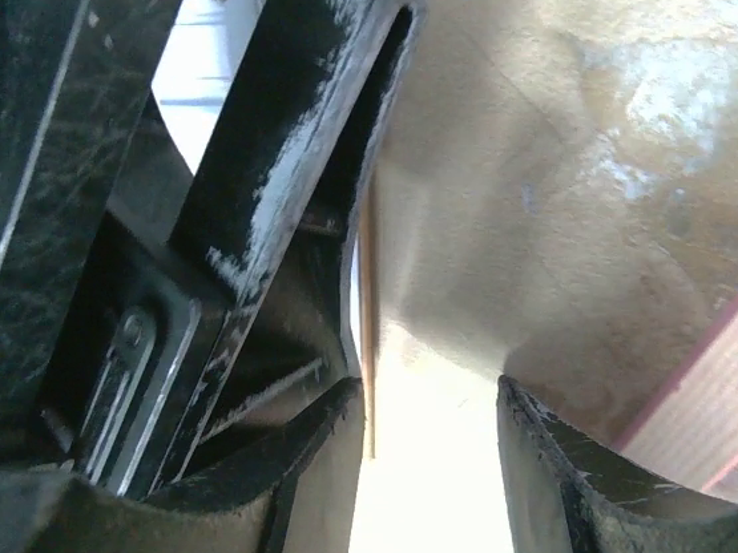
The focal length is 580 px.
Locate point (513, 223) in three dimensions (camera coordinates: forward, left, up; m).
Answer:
(0.126, -0.032, 0.012)

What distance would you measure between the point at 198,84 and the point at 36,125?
0.365ft

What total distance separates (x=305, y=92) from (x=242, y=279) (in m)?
0.027

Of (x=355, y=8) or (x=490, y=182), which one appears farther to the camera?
(x=490, y=182)

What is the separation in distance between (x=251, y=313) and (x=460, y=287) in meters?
0.070

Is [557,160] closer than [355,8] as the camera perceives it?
No

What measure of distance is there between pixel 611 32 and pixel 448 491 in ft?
0.465

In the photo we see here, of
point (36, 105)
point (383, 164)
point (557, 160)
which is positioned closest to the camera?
point (36, 105)

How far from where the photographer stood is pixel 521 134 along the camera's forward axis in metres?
0.116

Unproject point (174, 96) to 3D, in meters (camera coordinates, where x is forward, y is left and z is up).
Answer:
(0.184, 0.058, 0.055)

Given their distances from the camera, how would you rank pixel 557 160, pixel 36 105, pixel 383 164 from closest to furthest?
pixel 36 105 → pixel 557 160 → pixel 383 164

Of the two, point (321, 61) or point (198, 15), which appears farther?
point (198, 15)

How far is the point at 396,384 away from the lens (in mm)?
177

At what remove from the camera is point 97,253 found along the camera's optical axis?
9.4cm

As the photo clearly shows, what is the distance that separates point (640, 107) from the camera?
0.324 ft

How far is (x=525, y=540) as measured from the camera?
0.315 ft

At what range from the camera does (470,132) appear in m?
0.124

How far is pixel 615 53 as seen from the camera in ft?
0.322

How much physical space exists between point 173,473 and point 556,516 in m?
0.059

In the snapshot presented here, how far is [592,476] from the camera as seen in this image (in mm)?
77

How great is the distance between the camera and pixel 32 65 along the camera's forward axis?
0.233 feet

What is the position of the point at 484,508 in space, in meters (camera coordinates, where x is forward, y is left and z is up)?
(0.175, -0.036, -0.072)

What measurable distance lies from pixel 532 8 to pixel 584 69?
0.049ft
